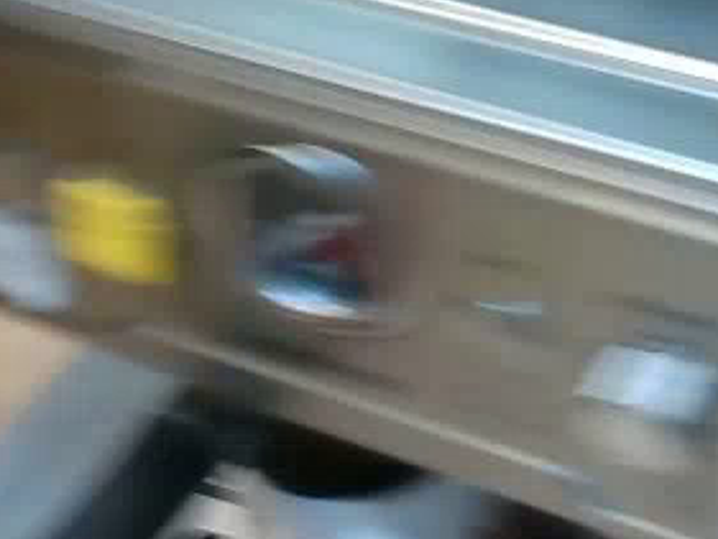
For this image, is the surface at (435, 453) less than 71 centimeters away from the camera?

yes

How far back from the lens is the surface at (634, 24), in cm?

27.1 centimeters

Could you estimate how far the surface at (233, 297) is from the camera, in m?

0.314 meters

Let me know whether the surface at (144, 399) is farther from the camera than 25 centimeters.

yes

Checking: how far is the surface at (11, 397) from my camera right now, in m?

0.680 meters

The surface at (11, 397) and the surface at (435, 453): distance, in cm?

40.0 centimeters

